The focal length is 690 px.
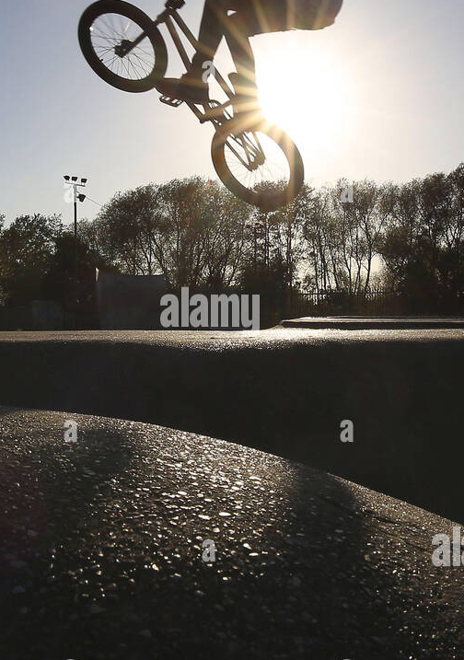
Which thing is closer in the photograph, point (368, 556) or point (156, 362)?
point (368, 556)

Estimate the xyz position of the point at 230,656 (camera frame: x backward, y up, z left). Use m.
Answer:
(-1.48, -0.71, 0.00)

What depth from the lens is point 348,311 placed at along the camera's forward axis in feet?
124

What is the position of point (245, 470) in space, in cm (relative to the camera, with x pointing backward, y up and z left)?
(-255, -52, -5)

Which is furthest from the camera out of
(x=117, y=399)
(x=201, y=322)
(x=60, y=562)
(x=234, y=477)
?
(x=201, y=322)

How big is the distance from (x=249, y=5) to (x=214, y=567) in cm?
521

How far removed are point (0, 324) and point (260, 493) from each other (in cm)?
3308

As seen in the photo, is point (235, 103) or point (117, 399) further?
point (235, 103)

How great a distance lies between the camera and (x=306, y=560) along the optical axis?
1913 mm

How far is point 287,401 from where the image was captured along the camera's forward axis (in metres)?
4.81

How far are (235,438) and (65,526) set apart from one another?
276 cm

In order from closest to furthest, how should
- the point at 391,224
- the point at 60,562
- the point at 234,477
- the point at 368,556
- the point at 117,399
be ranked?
the point at 60,562
the point at 368,556
the point at 234,477
the point at 117,399
the point at 391,224

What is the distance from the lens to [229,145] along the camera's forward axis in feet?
22.9

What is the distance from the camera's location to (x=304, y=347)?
526cm

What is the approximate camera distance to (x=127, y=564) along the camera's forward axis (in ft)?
5.61

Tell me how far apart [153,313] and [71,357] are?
88.5 feet

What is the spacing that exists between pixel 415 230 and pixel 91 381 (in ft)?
144

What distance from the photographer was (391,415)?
4899mm

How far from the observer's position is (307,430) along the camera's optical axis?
4692 mm

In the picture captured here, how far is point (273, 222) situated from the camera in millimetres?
41651

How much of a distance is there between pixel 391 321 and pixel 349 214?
126ft

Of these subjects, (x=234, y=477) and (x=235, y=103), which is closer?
(x=234, y=477)

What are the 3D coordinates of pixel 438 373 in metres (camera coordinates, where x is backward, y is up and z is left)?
(-5.24, -0.33, -1.55)
